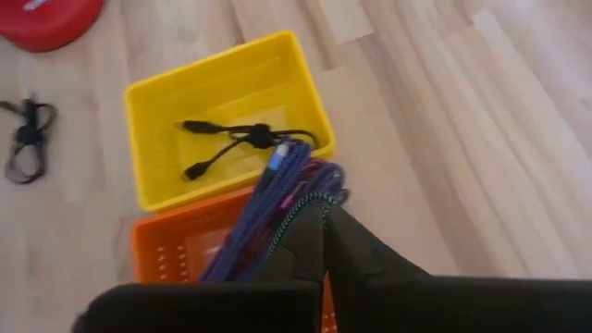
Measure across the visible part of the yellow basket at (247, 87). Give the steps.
Real span: about 15.1 cm
Edge pixels: (132, 153), (315, 90)
Span in pixels = sqrt((315 - 132)^2 + (153 - 90)^2) = 194 px
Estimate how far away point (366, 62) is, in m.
0.31
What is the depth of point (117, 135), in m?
0.32
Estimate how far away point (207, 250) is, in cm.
26.1
